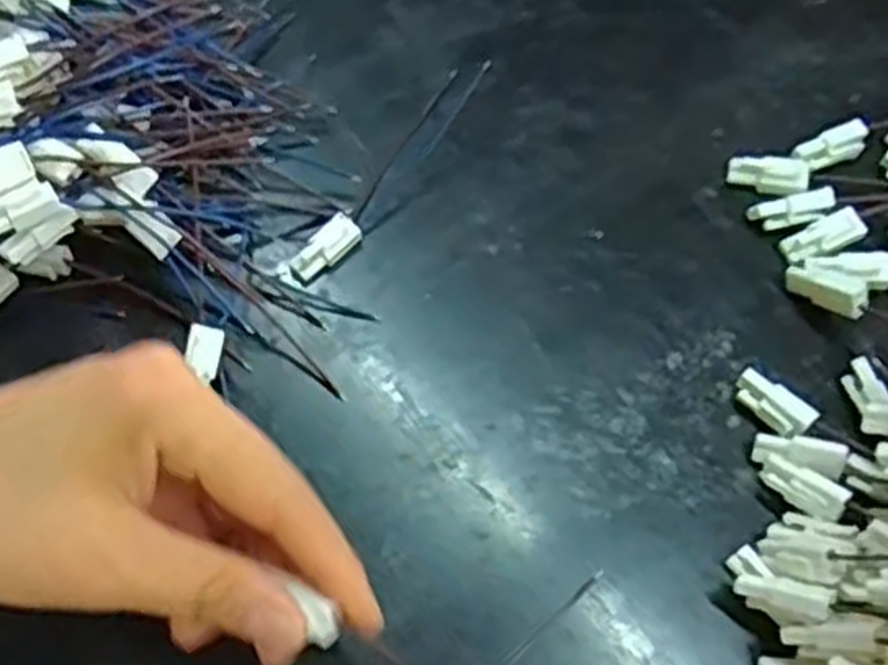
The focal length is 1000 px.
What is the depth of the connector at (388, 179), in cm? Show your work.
Endpoints: (491, 63), (292, 284)
Physical size ≈ 10.2 cm
Size in the image = sqrt((491 - 292)^2 + (284 - 63)^2) = 297 px
Distance from the camera = focal length * physical size / size in the image = 1000 * 10.2 / 297 = 34.3 cm
